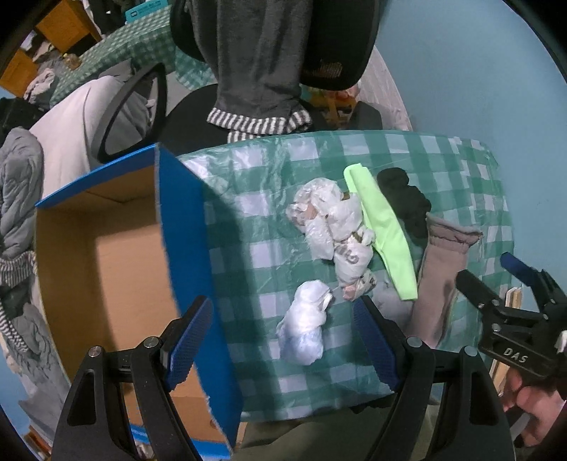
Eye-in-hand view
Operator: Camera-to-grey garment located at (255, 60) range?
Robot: 36 cm
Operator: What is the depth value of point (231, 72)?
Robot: 40 cm
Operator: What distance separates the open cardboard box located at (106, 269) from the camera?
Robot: 24 cm
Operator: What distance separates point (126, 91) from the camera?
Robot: 32 cm
